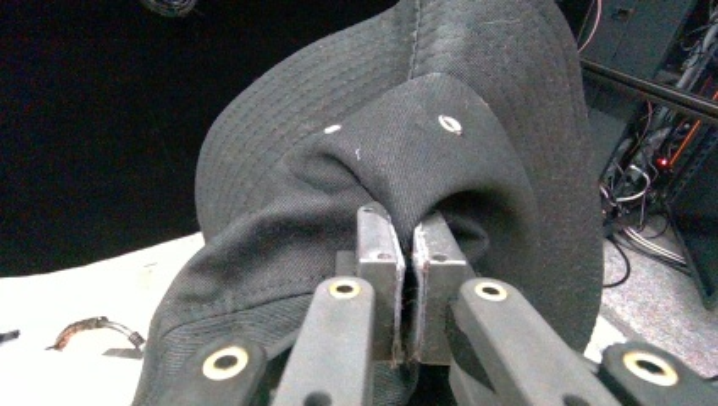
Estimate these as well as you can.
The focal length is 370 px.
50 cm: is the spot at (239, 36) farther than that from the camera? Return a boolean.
true
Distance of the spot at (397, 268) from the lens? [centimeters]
8.1 cm
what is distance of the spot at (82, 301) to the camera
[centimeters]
105.4 cm
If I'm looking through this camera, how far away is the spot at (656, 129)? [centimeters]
143.7 cm
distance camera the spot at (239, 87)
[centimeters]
107.7 cm
